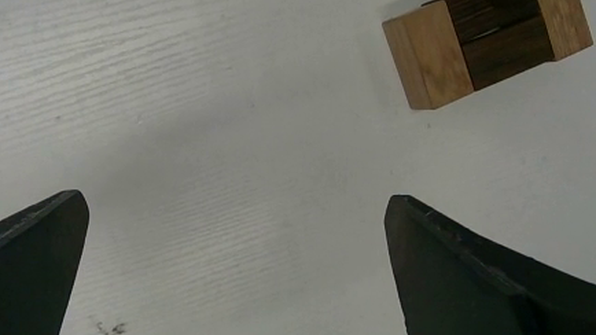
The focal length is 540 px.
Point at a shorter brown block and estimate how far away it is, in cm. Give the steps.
Position in the image: (423, 44)
Endpoints: (413, 12), (444, 103)
Span in the image = √((444 - 413)² + (103 - 12)²) = 96 px
Real span ≈ 5.7 cm
Distance from the camera = focal length · real span / span in the image = 540 · 5.7 / 96 = 32.1 cm
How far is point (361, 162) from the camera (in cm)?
34.3
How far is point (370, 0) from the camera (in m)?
0.337
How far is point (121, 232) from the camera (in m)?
0.316
